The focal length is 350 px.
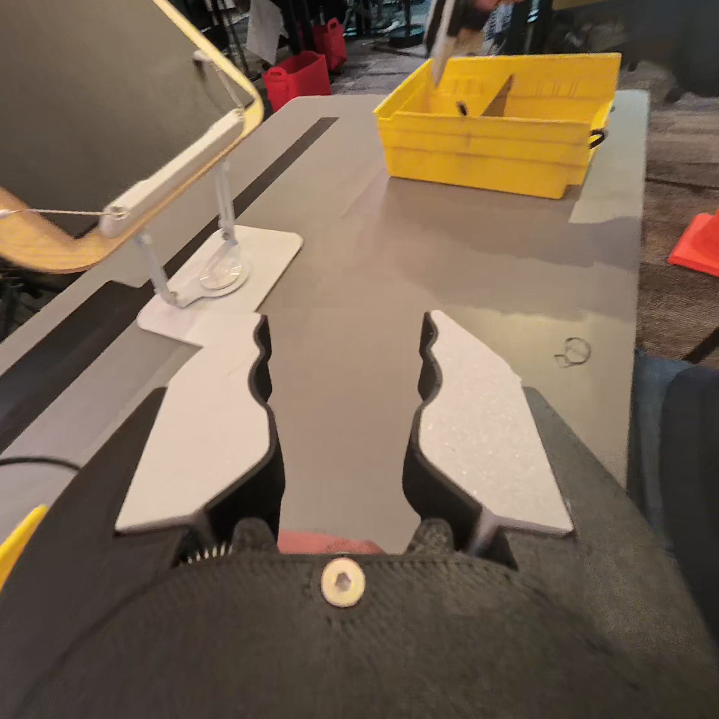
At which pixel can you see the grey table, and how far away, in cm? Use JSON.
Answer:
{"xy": [446, 250], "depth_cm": 45.7}

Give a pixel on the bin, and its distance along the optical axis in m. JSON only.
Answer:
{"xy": [482, 152], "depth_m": 0.467}

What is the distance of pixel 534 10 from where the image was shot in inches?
76.24

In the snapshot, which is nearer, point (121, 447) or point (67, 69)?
point (121, 447)

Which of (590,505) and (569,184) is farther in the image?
(569,184)

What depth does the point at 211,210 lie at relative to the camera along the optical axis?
1.983ft

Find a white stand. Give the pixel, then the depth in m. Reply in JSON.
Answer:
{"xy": [218, 274], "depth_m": 0.482}

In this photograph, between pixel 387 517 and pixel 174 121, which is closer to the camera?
pixel 387 517

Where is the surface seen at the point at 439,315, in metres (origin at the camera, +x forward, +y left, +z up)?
(0.120, -0.027, 0.016)

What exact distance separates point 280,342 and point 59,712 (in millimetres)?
382

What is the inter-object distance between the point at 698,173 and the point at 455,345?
2.168 metres

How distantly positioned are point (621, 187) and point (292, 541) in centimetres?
59.4

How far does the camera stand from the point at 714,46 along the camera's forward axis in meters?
0.313

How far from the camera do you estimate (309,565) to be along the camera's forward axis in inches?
2.05

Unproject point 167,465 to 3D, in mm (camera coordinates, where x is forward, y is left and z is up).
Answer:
(69, 39, -21)

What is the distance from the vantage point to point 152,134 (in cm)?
32.5

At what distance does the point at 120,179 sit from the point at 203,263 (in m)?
0.212

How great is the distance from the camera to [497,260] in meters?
0.434

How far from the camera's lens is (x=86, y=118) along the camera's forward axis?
0.295 m

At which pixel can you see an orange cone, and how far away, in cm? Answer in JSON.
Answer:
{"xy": [718, 243], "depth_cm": 117.3}

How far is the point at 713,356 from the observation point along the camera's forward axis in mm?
1062
